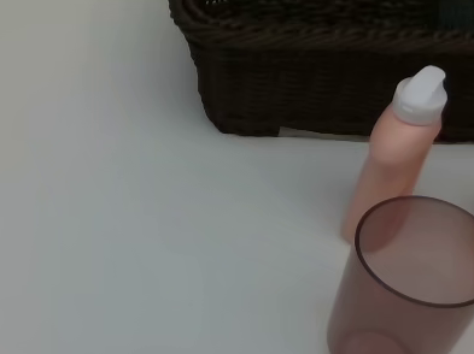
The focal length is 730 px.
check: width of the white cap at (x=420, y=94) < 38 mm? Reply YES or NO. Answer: YES.
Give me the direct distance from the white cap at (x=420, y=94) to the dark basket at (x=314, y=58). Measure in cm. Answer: ~8.5 cm.
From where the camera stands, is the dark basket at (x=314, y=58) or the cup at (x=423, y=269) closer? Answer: The cup.
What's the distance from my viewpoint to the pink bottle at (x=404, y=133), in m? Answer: ~0.405 m.
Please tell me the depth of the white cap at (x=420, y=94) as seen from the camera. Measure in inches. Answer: ~15.6 in.
